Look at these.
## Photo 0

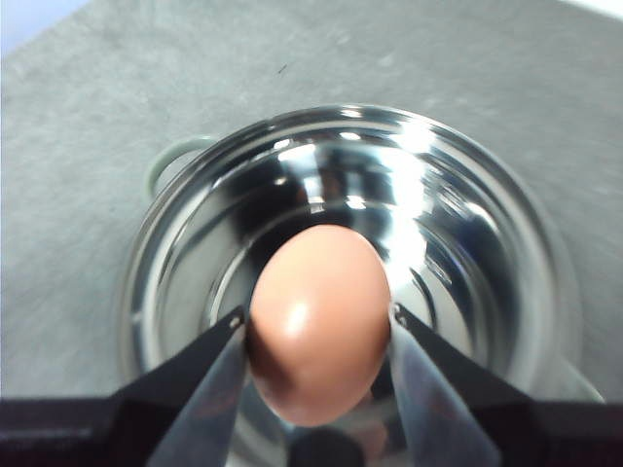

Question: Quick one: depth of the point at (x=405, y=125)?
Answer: 262 mm

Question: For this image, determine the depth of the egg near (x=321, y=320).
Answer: 110 mm

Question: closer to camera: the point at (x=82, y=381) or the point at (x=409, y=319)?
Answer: The point at (x=409, y=319)

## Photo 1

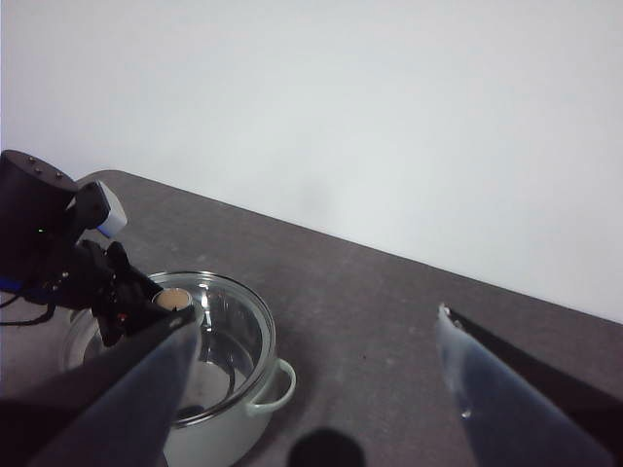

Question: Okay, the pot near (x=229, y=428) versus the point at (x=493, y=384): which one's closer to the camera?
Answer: The point at (x=493, y=384)

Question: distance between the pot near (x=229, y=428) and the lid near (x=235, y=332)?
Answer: 162 mm

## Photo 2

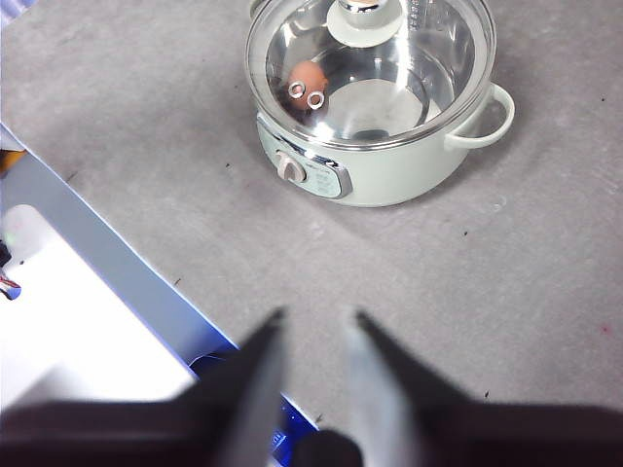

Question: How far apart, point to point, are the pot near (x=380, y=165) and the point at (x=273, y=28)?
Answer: 198 mm

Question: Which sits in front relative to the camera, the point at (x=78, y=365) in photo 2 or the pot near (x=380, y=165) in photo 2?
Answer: The pot near (x=380, y=165) in photo 2

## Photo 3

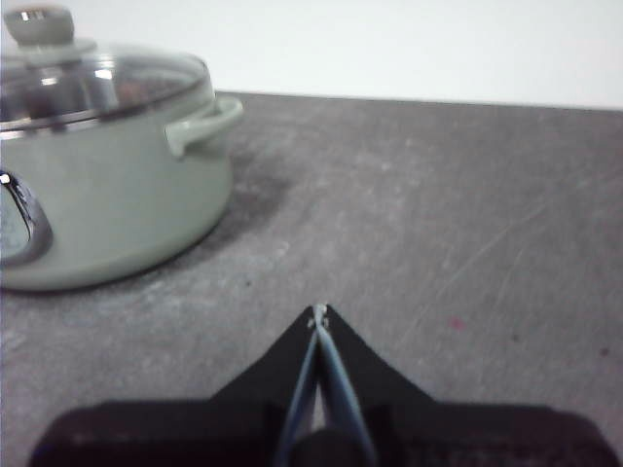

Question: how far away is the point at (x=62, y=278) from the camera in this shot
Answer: 316 mm

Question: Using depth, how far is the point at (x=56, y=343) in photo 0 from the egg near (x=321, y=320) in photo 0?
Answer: 356 mm

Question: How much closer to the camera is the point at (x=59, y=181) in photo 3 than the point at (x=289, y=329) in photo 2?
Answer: 186 mm

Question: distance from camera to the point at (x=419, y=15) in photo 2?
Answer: 473 mm

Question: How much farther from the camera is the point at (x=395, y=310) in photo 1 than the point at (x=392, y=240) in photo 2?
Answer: 293 mm

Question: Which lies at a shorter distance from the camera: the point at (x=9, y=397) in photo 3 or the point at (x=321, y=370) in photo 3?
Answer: The point at (x=321, y=370) in photo 3

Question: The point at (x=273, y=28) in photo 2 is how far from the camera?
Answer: 468 mm

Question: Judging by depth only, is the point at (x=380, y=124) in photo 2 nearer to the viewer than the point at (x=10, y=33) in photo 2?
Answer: Yes

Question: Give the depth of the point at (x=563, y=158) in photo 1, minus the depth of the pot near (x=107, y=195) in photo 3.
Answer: 401 mm

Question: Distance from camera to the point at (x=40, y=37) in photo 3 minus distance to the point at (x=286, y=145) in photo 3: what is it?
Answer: -273 mm

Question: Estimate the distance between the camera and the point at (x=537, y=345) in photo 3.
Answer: 285 mm

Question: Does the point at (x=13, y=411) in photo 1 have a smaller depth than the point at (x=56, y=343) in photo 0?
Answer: Yes

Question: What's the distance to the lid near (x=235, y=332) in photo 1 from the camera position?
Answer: 615 mm

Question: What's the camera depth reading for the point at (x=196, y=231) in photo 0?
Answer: 291 mm

